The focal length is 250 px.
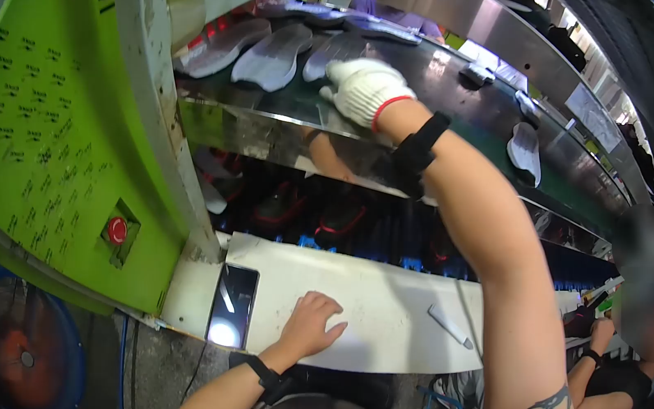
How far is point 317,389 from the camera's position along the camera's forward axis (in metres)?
0.529

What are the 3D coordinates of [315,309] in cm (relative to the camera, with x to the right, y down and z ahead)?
(-2.1, 19.1, 43.0)

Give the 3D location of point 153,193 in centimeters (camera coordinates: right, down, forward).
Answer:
(-29.0, -1.5, 35.0)

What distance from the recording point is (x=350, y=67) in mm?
275

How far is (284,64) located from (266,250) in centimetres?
37.2

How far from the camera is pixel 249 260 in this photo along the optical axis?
0.503m

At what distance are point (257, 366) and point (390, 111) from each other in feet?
1.377

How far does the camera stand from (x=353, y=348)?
45.5cm

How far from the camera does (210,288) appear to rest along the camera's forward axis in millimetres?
447

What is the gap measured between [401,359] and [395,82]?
0.526 m

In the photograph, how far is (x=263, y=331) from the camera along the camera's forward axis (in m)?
0.433

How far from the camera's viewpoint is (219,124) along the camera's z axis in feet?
1.361

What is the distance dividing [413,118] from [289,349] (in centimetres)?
39.3

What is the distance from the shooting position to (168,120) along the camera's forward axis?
0.614 ft

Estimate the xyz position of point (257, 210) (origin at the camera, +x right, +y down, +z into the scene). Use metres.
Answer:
(-0.157, 0.014, 0.561)

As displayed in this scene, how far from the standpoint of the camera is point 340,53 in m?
0.458

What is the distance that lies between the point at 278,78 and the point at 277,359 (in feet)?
1.486
